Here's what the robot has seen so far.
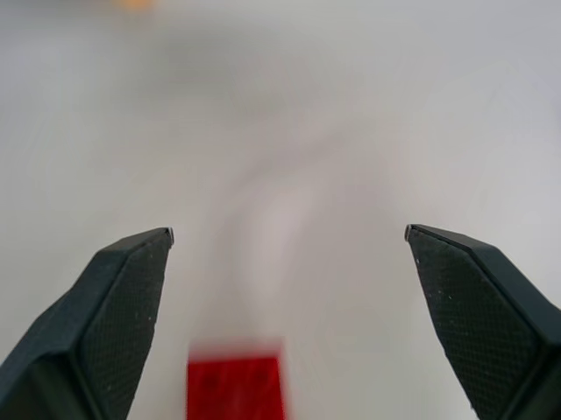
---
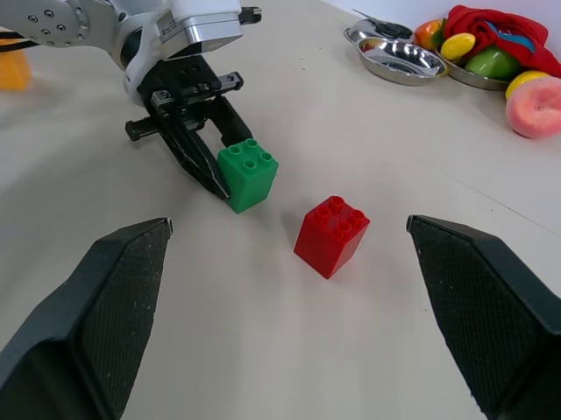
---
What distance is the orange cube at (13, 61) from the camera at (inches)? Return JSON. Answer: {"value_in": 12.1}
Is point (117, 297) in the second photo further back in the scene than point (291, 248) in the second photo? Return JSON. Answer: {"value": false}
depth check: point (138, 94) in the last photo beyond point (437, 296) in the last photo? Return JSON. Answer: {"value": true}
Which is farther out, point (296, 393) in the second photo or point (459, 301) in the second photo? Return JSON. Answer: {"value": "point (296, 393) in the second photo"}
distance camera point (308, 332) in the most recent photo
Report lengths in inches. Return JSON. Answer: {"value_in": 8.1}
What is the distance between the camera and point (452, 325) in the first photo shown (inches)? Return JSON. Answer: {"value_in": 3.1}
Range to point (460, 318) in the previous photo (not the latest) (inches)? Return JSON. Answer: {"value_in": 2.9}
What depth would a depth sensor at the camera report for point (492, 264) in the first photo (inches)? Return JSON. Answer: {"value_in": 2.7}
